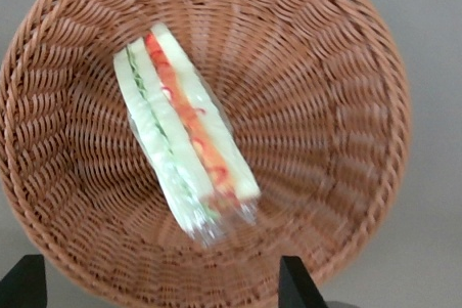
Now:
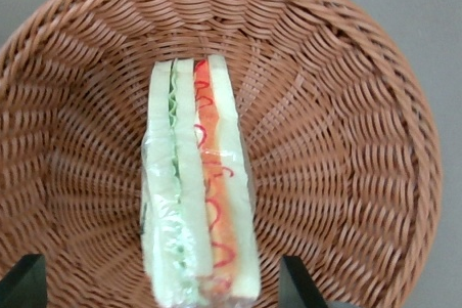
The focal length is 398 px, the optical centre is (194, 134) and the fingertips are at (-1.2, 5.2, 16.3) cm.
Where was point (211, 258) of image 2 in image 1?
[209, 180]
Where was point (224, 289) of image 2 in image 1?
[228, 198]
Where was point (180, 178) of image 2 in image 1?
[165, 134]
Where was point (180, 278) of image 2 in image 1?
[190, 205]
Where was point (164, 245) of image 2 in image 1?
[170, 187]
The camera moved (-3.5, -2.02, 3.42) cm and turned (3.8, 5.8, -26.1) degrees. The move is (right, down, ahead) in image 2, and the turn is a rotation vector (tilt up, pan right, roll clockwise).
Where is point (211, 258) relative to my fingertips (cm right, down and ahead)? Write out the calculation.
Same point in image 1: (209, 180)
Lens distortion: small
Without the rotation = (209, 180) rotated by (-3.8, -5.8, 26.1) degrees = (142, 199)
Parallax in x = 142 − 211 = -69 px
Pixels from centre = 142 − 194 = -52 px
Depth = (focal length × move right − pixels from centre × move ahead) ÷ parallax = (398 × (-3.5) − (-52) × 3.42) ÷ (-69) = (-1393 − (-177.84)) ÷ (-69) = -1215.16 ÷ (-69) = 17.6 cm
Right of the camera = (x − centre x) × depth ÷ focal length = (211 − 194) × 17.6 ÷ 398 = 0.8 cm
Down from the camera = (y − centre y) × depth ÷ focal length = (258 − 134) × 17.6 ÷ 398 = 5.5 cm
From the fingertips = (right, down, depth) − fingertips = (0.8, 5.5, 17.6) − (-1.2, 5.2, 16.3) = (2.0, 0.3, 1.3) cm
If I closed now, would that point be between the fingertips? maybe
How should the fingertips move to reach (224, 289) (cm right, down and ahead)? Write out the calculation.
Same point in image 1: (228, 198)
Lens distortion: small
Without the rotation = (228, 198) rotated by (-3.8, -5.8, 26.1) degrees = (151, 224)
Parallax in x = 151 − 224 = -73 px
Pixels from centre = 151 − 194 = -43 px
Depth = (focal length × move right − pixels from centre × move ahead) ÷ parallax = (398 × (-3.5) − (-43) × 3.42) ÷ (-73) = (-1393 − (-147.06)) ÷ (-73) = -1245.94 ÷ (-73) = 17.1 cm
Right of the camera = (x − centre x) × depth ÷ focal length = (224 − 194) × 17.1 ÷ 398 = 1.3 cm
Down from the camera = (y − centre y) × depth ÷ focal length = (289 − 134) × 17.1 ÷ 398 = 6.7 cm
From the fingertips = (right, down, depth) − fingertips = (1.3, 6.7, 17.1) − (-1.2, 5.2, 16.3) = (2.5, 1.5, 0.8) cm
If I closed now, would that point be between the fingertips? maybe
